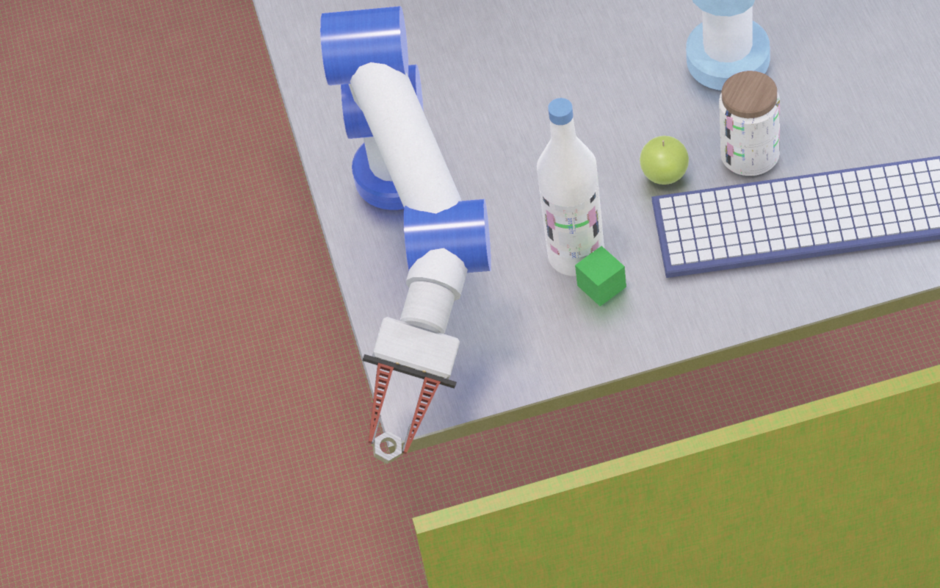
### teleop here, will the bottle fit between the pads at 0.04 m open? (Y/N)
N.

